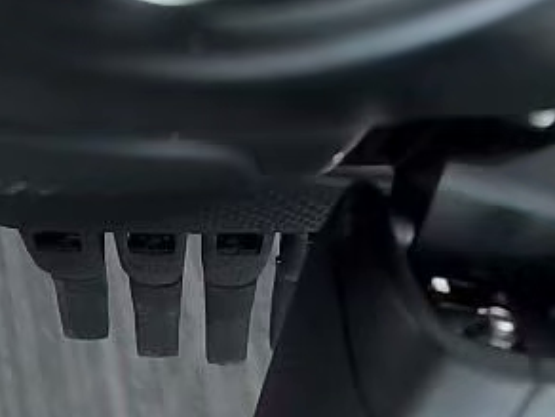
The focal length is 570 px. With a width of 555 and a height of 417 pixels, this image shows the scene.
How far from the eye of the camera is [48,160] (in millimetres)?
66

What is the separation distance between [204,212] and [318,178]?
0.02m

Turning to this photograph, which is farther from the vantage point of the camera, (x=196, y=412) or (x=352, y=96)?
(x=196, y=412)

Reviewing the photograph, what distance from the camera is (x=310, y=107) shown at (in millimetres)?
59

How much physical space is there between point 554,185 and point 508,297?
12 millimetres

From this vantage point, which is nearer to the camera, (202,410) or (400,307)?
(400,307)

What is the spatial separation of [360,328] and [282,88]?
0.03m

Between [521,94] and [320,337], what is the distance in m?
0.03

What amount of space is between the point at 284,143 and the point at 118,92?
1.8 cm

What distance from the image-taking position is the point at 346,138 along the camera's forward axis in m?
0.06

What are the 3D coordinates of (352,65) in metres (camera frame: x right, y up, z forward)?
(0.006, 0.012, 0.056)

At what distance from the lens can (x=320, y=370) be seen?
0.217 feet

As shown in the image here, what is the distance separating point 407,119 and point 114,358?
1.887ft

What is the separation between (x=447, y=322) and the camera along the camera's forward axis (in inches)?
2.23

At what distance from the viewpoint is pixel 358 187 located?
0.231ft

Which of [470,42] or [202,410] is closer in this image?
[470,42]

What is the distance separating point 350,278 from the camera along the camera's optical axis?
6.3cm

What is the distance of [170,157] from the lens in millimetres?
66

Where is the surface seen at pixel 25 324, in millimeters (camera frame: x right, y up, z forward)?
(-259, -117, 561)

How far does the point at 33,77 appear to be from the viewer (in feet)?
0.18

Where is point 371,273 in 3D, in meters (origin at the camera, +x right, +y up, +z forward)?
(0.010, -0.007, 0.061)
